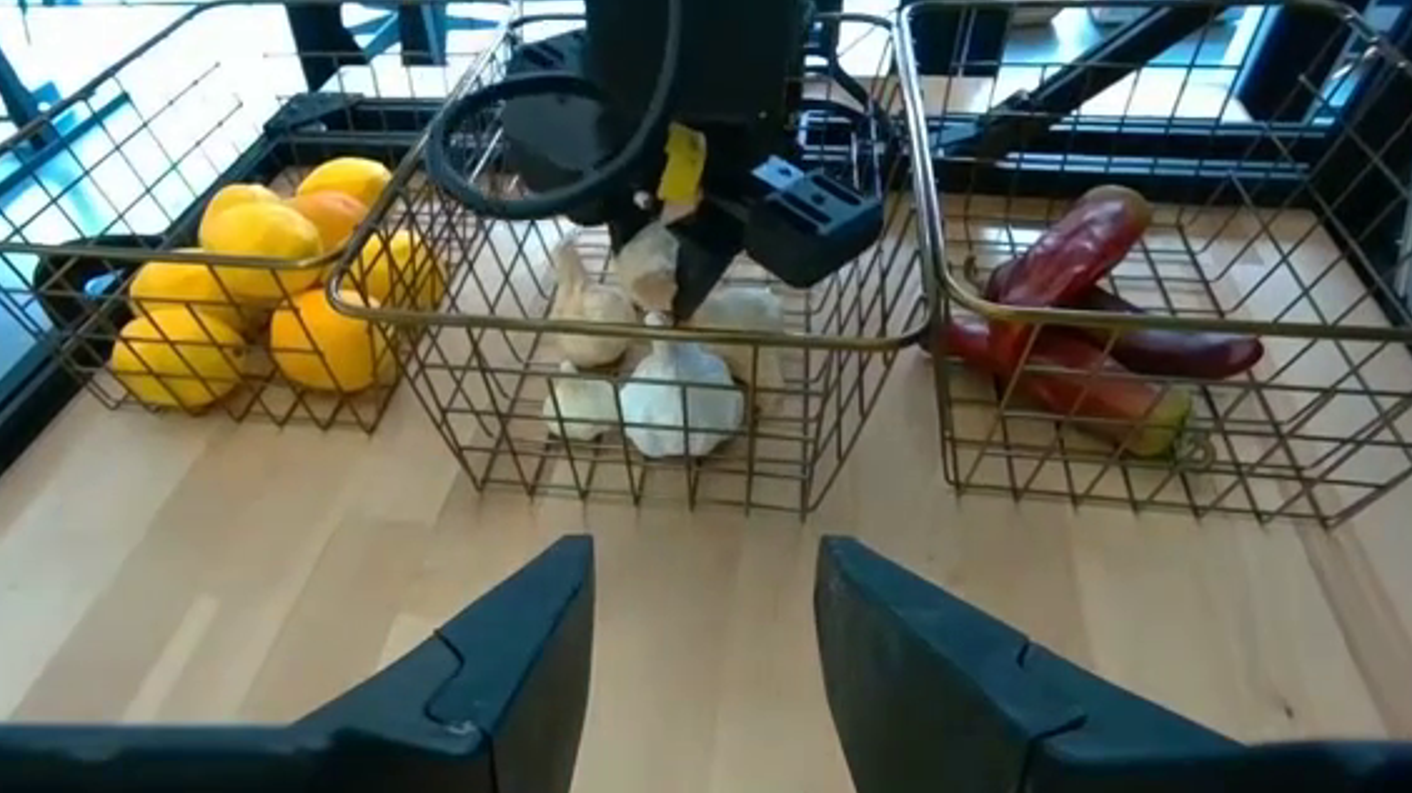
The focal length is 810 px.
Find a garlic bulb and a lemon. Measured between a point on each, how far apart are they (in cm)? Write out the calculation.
Garlic bulb: pixel (692, 416), depth ≈ 37.1 cm
Lemon: pixel (181, 351), depth ≈ 41.1 cm
Difference across the image ≈ 25.9 cm
Depth difference = 41.1 - 37.1 = 4.0 cm
Total distance = √(difference across the image² + depth difference²) = √(25.9² + 4.0²) = 26.2 cm
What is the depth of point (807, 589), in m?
0.336
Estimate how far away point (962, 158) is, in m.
0.505
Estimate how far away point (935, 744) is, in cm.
7.0
